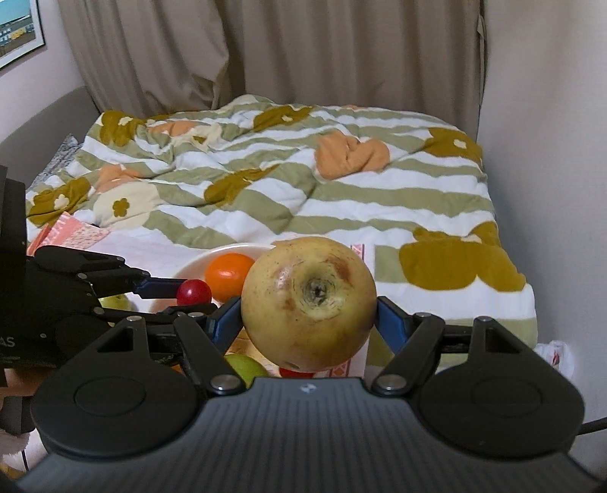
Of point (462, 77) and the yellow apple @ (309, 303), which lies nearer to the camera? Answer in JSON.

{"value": "yellow apple @ (309, 303)"}

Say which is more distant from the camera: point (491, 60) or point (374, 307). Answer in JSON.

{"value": "point (491, 60)"}

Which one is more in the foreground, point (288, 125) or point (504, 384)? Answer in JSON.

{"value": "point (504, 384)"}

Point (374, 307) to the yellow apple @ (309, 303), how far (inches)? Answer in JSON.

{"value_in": 1.3}

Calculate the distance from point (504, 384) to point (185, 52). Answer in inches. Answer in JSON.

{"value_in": 57.1}

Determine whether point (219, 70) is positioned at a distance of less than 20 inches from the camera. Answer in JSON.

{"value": false}

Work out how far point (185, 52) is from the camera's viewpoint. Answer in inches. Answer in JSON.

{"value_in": 40.4}

